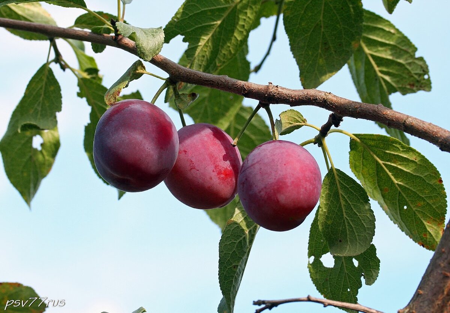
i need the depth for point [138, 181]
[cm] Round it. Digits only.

32

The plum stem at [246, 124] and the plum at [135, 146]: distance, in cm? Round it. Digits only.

6

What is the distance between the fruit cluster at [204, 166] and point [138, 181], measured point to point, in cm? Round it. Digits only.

4

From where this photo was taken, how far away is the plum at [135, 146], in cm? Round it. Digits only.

31

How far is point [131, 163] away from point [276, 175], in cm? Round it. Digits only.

6

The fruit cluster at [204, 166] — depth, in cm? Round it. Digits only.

34

